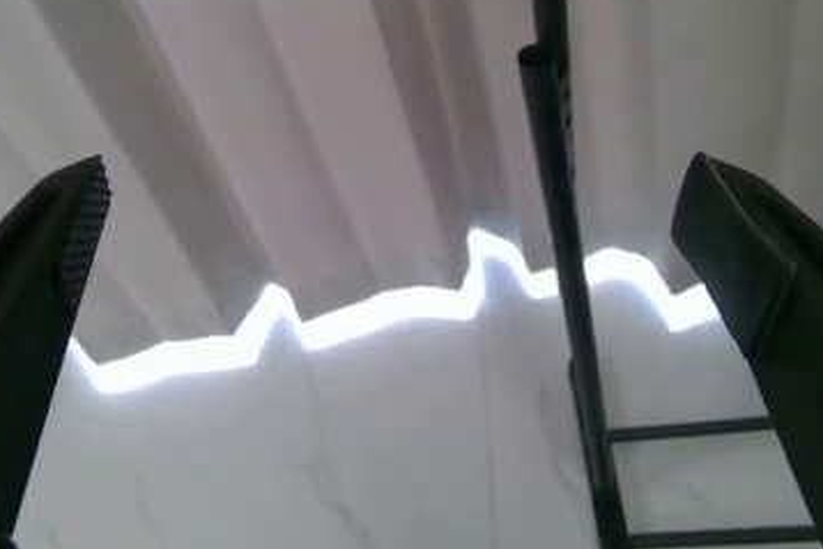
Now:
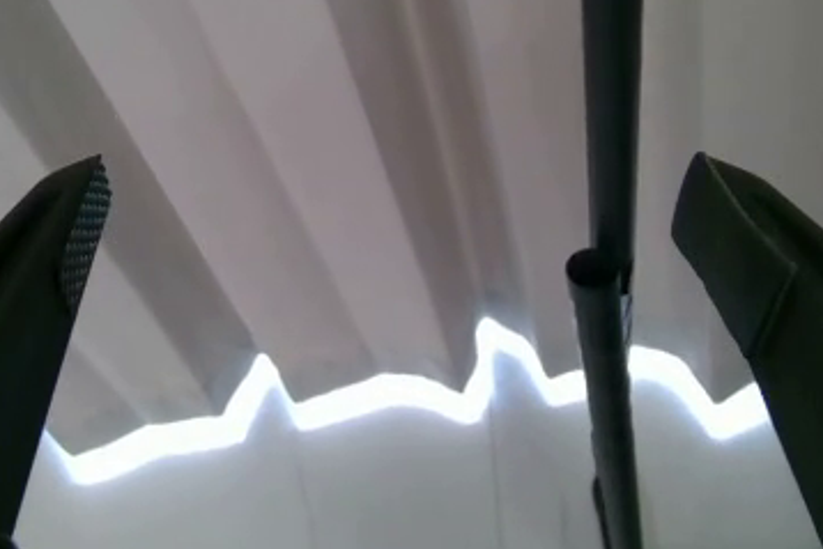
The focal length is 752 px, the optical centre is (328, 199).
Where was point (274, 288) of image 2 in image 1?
[285, 198]
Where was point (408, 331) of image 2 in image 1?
[409, 239]
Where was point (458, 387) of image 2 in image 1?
[455, 286]
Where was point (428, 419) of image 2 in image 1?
[425, 326]
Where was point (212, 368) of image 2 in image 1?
[226, 290]
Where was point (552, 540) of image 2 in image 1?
[533, 418]
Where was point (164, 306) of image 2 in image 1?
[186, 216]
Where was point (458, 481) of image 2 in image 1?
[450, 372]
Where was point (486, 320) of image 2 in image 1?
[476, 229]
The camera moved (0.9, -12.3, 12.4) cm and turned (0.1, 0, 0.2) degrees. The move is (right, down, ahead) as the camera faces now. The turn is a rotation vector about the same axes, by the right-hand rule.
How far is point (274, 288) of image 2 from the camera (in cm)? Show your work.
In image 1: (285, 198)
Lens distortion: small
With the camera's turn undone = (285, 198) rotated by (-0.1, 0, -0.2) degrees = (285, 199)
Parallax in y = 199 - 288 = -89 px
Pixels from centre = 199 - 199 = 0 px
Depth = (focal length * move down - pixels from centre * move ahead) / parallax = (752 * (-12.3) - 0 * 12.4) / (-89) = (-9249.6 - 0) / (-89) = -9249.6 / (-89) = 103.9 cm
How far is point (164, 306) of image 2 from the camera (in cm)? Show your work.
In image 1: (186, 216)
Lens distortion: small
With the camera's turn undone = (186, 216) rotated by (-0.1, 0, -0.2) degrees = (186, 218)
Parallax in y = 218 - 306 = -88 px
Pixels from centre = 218 - 199 = 19 px
Depth = (focal length * move down - pixels from centre * move ahead) / parallax = (752 * (-12.3) - 19 * 12.4) / (-88) = (-9249.6 - 235.6) / (-88) = -9485.2 / (-88) = 107.8 cm
